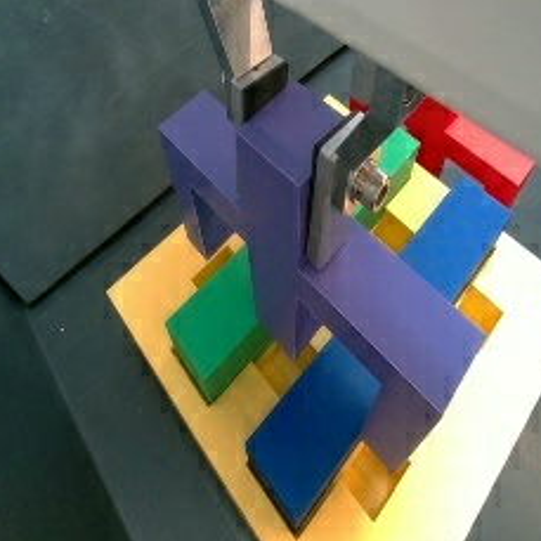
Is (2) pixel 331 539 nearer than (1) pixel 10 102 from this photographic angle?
Yes

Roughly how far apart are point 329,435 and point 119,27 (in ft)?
1.027

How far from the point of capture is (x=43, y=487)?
0.202 metres

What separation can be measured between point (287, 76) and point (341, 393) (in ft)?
0.389

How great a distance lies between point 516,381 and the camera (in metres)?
0.219

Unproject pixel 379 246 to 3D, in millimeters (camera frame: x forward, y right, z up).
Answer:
(149, 43, 7)

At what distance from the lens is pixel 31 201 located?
302 millimetres

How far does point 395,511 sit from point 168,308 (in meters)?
0.164

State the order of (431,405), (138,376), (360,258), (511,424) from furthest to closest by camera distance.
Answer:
(138,376) > (511,424) > (360,258) > (431,405)

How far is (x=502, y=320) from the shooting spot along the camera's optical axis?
0.778 ft

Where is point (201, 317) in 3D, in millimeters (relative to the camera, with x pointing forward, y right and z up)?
(212, -39, -20)

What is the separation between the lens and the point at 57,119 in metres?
0.309

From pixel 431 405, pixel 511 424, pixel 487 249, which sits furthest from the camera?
pixel 487 249

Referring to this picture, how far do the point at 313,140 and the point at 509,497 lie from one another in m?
0.233

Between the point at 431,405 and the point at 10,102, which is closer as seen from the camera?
the point at 431,405

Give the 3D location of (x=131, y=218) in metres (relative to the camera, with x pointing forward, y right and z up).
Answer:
(0.343, -0.129, 0.036)

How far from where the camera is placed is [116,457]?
257 mm

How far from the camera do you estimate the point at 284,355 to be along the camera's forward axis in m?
0.257

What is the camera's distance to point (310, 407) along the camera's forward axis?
0.617 ft

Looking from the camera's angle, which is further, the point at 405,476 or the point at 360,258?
the point at 405,476

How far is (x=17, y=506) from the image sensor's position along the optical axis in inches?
7.00

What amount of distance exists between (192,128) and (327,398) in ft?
0.401

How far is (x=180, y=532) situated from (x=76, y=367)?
5.10 inches
